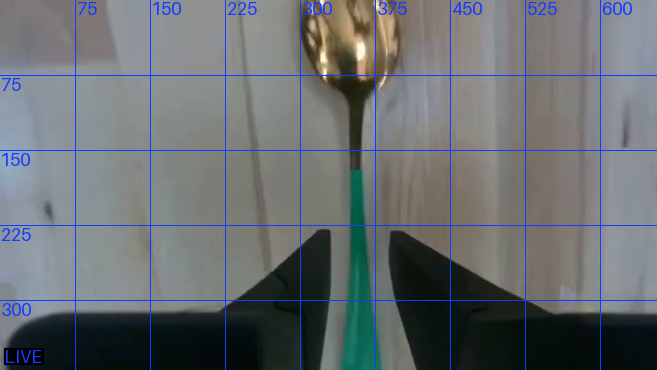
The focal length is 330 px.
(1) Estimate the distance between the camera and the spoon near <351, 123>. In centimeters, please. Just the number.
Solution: 12.0
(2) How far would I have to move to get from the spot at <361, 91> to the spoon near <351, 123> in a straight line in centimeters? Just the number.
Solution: 1.2
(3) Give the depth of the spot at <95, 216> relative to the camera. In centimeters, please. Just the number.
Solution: 12.2
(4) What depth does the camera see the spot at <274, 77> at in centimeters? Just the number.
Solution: 11.6
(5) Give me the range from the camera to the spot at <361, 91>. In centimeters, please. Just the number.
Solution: 11.6
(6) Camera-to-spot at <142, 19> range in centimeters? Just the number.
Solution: 11.1
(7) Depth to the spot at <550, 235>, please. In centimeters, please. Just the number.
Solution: 13.0
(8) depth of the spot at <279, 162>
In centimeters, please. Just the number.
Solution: 12.1
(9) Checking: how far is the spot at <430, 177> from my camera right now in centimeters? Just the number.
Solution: 12.4
